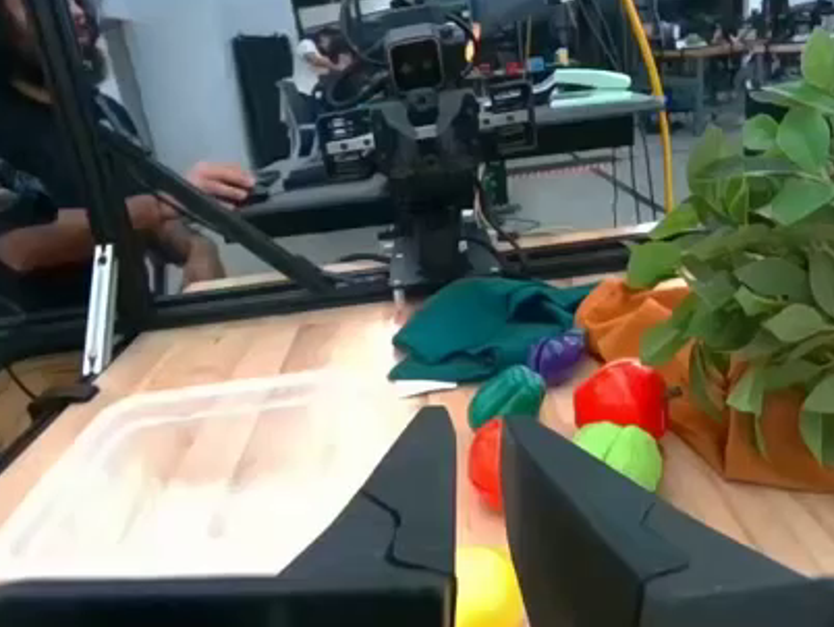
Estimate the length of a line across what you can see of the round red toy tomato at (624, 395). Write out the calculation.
Real span: about 5.2 cm
Endpoints: (578, 388), (666, 402)
Apparent span = sqrt((666 - 578)^2 + (402 - 388)^2) = 89 px
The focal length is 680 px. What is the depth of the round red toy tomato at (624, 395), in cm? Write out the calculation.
Distance from the camera = focal length * real span / apparent span = 680 * 5.2 / 89 = 39.7 cm
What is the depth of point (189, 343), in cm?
72.4
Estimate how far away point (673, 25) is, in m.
4.10
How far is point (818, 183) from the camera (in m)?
0.31
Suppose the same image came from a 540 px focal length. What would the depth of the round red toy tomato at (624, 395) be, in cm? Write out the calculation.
Distance from the camera = focal length * real span / apparent span = 540 * 5.2 / 89 = 31.6 cm
